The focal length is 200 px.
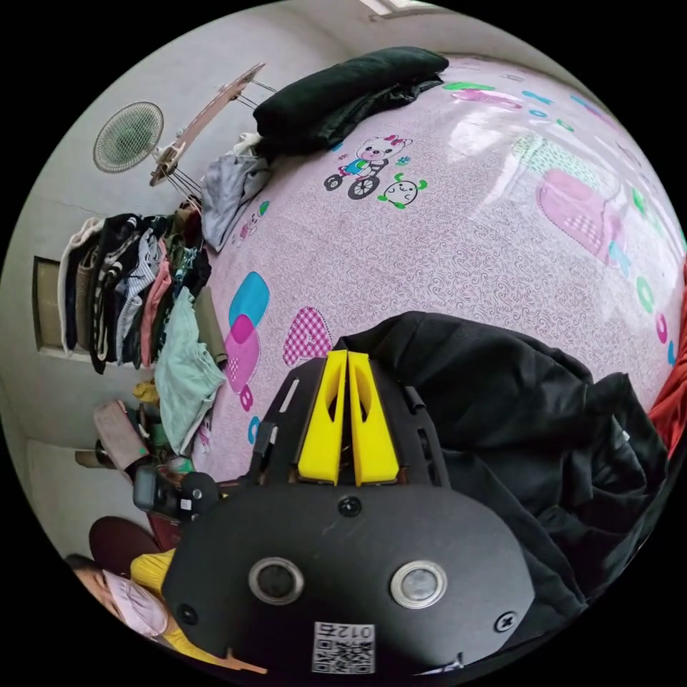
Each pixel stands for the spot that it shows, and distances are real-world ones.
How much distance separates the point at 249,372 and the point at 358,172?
0.409m

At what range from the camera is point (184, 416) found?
1.282 ft

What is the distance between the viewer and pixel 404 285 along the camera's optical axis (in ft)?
0.678

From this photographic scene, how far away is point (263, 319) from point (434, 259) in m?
0.280

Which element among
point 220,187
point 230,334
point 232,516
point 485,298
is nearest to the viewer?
point 232,516

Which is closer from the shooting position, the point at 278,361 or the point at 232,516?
the point at 232,516

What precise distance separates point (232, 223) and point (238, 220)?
23 millimetres

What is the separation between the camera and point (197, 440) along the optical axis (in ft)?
1.486

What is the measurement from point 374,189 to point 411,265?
158 mm

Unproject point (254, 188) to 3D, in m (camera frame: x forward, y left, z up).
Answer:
(0.470, 0.270, 0.495)

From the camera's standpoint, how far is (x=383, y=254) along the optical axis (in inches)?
8.93

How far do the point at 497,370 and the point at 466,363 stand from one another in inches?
0.94

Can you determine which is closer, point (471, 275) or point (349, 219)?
point (471, 275)

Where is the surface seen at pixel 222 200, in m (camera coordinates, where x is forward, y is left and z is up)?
(0.516, 0.416, 0.518)

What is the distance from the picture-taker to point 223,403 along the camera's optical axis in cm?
38.0

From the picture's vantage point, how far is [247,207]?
1.660ft

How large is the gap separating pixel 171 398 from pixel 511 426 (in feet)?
2.194

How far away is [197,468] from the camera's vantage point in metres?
0.454

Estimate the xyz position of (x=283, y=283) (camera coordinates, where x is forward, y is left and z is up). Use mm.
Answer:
(323, 99, 113)

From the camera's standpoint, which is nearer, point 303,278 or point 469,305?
point 469,305

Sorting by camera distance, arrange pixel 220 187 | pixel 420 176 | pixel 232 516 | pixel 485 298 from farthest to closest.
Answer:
pixel 220 187 > pixel 420 176 > pixel 485 298 > pixel 232 516

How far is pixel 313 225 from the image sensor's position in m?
0.309

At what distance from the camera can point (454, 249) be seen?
18.1 centimetres
